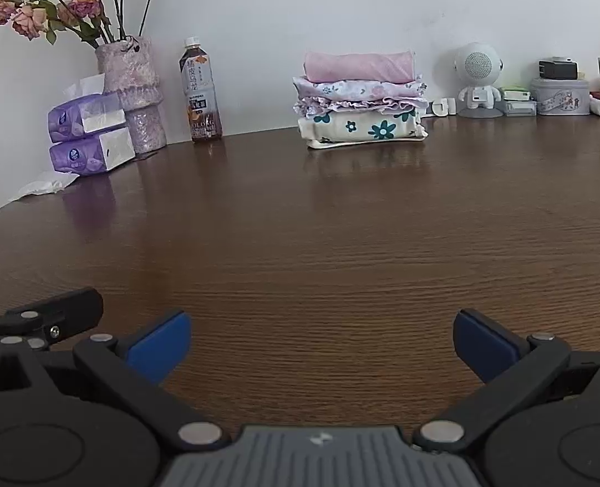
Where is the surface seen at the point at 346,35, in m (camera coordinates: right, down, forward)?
(0.085, -0.392, 0.707)

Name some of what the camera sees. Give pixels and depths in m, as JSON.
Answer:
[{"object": "bare counter", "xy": [379, 225], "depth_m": 0.312}]

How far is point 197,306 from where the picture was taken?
0.247 meters

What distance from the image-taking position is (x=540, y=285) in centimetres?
20.3

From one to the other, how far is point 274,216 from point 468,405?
0.308 meters

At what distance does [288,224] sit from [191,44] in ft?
1.903

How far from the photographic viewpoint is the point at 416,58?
69.6 centimetres

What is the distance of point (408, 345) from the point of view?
18.6cm

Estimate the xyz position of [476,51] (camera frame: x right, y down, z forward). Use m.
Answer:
(0.300, -0.327, 0.607)

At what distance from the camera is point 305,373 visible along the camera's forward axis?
182 millimetres

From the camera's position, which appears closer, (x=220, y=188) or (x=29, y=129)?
(x=220, y=188)

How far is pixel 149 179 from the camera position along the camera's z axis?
57.6cm

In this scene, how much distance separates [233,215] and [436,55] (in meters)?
0.543

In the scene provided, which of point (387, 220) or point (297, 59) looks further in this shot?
point (297, 59)

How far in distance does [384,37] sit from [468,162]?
0.404 meters

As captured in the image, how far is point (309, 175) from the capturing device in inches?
18.10

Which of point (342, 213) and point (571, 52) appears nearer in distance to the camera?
point (342, 213)

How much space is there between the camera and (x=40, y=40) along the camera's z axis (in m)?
0.858
